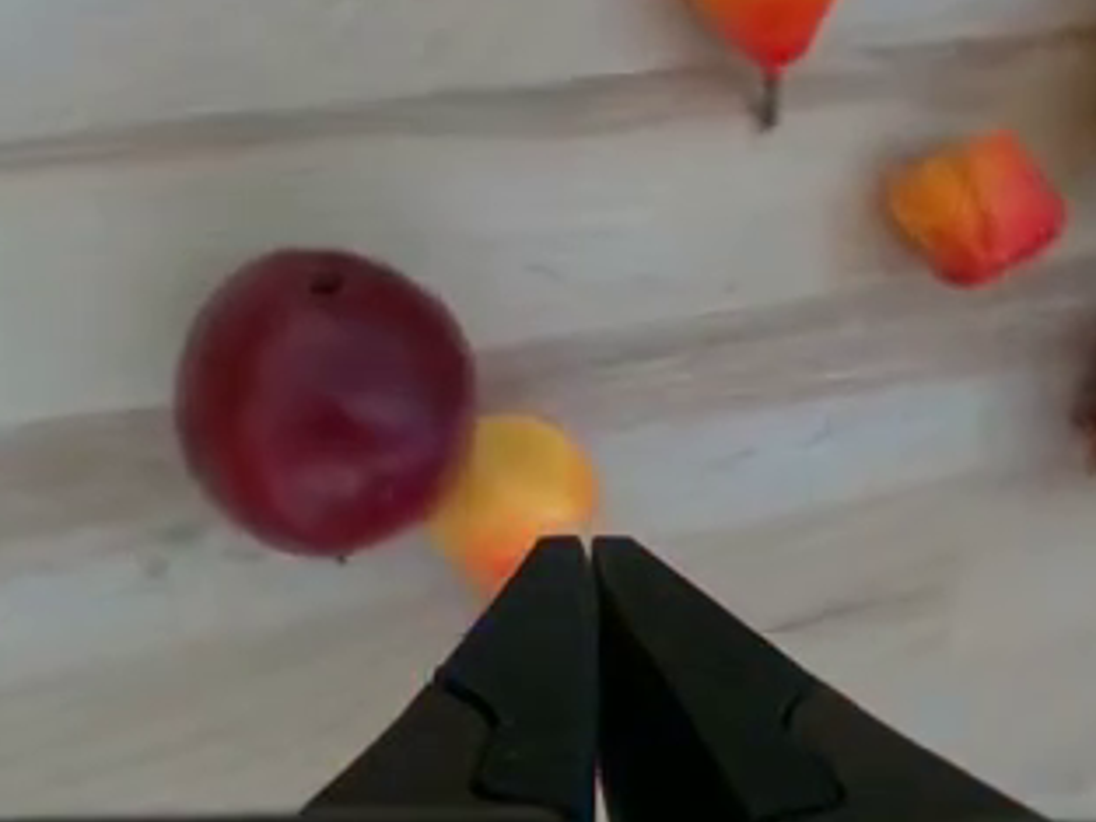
With the gripper fingers opening to 0.7 inches, is the dark red ball @ 327,397 narrow enough to fit between them? Write 1 for yes and 0 for no.
Answer:
0
Must the dark red ball @ 327,397 go left or right to be in the horizontal centre of the picture?
Answer:
right
